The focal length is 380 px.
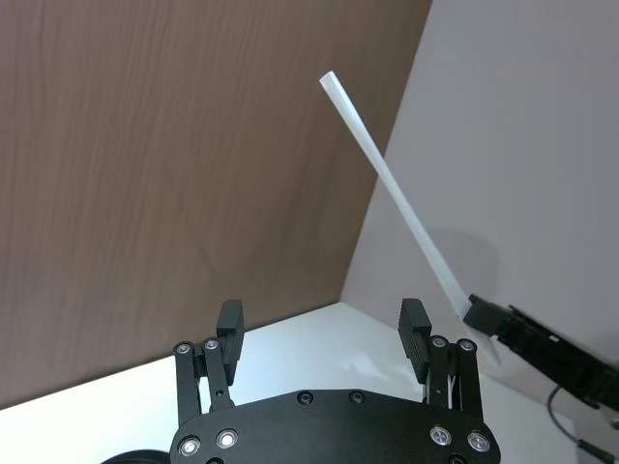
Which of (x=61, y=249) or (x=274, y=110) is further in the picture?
(x=274, y=110)

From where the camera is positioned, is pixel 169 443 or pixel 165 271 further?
pixel 165 271

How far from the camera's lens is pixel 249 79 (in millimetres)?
471

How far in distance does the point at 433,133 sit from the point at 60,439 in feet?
2.455

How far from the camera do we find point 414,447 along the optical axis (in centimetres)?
12.1

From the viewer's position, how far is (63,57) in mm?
311

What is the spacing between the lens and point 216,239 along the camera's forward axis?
20.64 inches

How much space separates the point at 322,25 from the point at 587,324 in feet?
2.086

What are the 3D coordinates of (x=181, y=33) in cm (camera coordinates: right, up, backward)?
(-12.9, 20.4, -38.3)

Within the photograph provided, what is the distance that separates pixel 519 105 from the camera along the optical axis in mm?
665

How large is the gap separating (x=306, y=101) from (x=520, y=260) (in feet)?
1.544

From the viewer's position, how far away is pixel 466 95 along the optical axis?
0.721m

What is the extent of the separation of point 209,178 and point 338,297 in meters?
0.521

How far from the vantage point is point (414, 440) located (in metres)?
0.124

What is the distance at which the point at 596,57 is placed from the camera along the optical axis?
595 millimetres

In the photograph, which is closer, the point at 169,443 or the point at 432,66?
the point at 169,443

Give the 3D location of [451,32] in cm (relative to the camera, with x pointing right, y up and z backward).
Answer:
(27.7, 39.2, -73.2)
